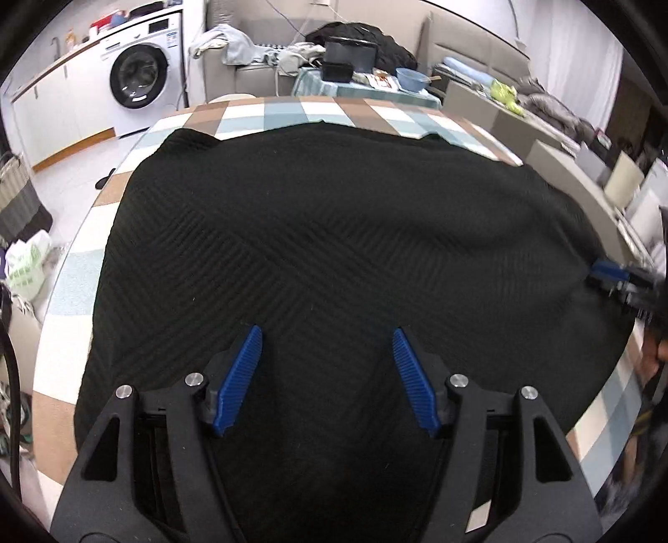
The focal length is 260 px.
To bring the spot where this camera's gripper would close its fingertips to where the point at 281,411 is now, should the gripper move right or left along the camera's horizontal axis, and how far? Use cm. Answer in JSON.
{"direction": "left", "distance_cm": 2.2}

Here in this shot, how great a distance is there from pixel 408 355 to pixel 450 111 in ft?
3.864

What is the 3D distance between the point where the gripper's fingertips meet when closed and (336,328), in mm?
12

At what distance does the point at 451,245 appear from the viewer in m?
0.187

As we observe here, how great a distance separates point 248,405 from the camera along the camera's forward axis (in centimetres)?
10.9

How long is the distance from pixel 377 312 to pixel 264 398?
0.080 metres

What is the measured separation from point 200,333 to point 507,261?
24.4 centimetres

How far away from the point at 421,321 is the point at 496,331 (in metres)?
0.062

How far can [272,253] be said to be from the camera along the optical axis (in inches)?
6.39

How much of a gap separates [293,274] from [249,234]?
44 mm

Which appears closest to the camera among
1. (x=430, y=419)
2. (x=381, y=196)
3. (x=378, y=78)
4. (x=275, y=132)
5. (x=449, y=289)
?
(x=430, y=419)

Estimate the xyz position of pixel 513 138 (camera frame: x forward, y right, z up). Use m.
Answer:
(0.692, 0.711, 0.471)

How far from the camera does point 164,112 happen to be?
135.4 cm

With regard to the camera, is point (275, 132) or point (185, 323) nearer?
point (185, 323)

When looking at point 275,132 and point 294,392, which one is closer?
point 294,392

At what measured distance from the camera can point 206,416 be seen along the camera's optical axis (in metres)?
0.062

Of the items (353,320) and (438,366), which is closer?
(438,366)

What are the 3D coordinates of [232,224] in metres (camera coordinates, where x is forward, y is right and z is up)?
(0.173, -0.066, 0.027)

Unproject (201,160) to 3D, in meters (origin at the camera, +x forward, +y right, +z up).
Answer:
(0.226, -0.126, 0.104)

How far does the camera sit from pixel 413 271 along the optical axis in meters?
0.170

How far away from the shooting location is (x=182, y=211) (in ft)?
0.582

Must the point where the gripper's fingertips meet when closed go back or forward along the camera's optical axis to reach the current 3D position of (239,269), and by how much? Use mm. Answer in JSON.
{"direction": "forward", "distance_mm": 24}

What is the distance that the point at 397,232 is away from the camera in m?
0.185

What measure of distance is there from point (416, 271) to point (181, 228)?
171 mm

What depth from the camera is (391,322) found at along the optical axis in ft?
0.478

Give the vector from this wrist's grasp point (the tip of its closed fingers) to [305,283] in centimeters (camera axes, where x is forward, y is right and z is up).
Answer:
(2.3, -1.2, 2.2)

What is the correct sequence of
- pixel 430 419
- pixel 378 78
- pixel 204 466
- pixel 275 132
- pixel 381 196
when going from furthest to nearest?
pixel 378 78 → pixel 275 132 → pixel 381 196 → pixel 430 419 → pixel 204 466
